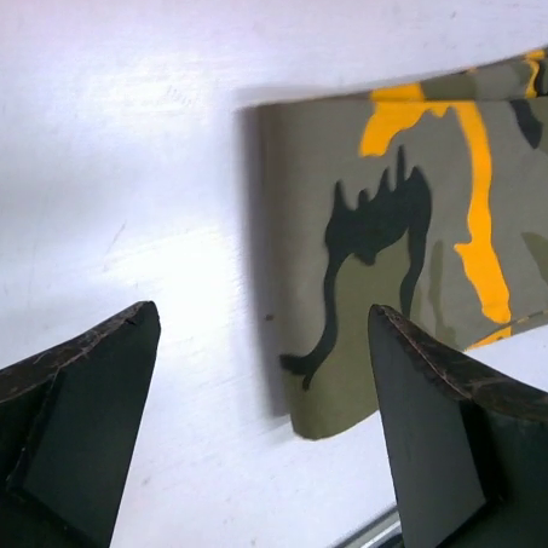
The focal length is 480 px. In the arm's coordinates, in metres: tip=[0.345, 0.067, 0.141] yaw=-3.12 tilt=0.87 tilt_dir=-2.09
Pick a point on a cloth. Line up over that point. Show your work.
Cloth: at (494, 200)
Where the gripper would land: (151, 261)
Error right in the picture ≈ 0.264 m
Error up in the picture ≈ 0.028 m
Picture right, in the arm's axes = (cos(yaw), sin(yaw)) = (cos(-3.12), sin(-3.12)) = (-1.000, -0.022)
Picture up, in the arm's axes = (-sin(yaw), cos(yaw)) = (0.022, -1.000)
Move = error right × picture right + error up × picture up = 0.264 × (-1.000, -0.022) + 0.028 × (0.022, -1.000) = (-0.263, -0.034) m
New position = tip + move = (0.345, 0.067) + (-0.263, -0.034) = (0.082, 0.033) m
Distance to move = √((-0.263)² + (-0.034)²) = 0.265 m
Already lined up (within 0.02 m)? 0.265 ≥ 0.02, so no
